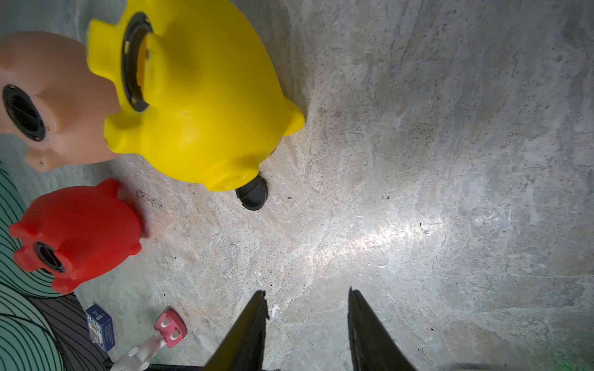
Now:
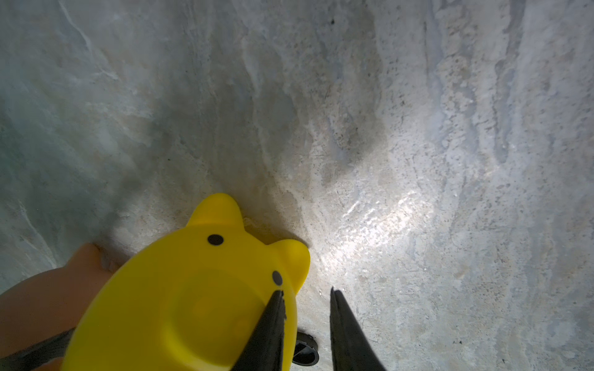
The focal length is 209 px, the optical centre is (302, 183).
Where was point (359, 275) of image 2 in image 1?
[320, 108]
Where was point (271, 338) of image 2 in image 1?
on the gripper
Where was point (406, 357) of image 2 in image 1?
[340, 216]
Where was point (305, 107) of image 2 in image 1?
out of view
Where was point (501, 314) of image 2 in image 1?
[429, 166]
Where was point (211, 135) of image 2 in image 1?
out of view
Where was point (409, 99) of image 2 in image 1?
out of view
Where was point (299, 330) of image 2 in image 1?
[256, 174]
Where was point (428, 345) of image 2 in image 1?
[361, 201]
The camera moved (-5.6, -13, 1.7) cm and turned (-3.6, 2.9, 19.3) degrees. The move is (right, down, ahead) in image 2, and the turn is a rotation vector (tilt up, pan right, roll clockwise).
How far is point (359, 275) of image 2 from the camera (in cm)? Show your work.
Match in image 1: (320, 108)
Lens distortion: small
With the camera's turn undone = (320, 108) rotated by (3.6, -2.9, -19.3) degrees = (281, 93)
Shift in y = 93 - 275 = -182 px
Pixels from centre = 93 - 183 = -90 px
Depth = (focal length * move down - pixels from centre * move ahead) / shift = (209 * (-13) - (-90) * 1.7) / (-182) = (-2717 - (-153)) / (-182) = -2564 / (-182) = 14.1 cm
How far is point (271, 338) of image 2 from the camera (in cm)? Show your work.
Match in image 1: it moves with the camera, so can't triangulate
Estimated depth ~ 7.2 cm
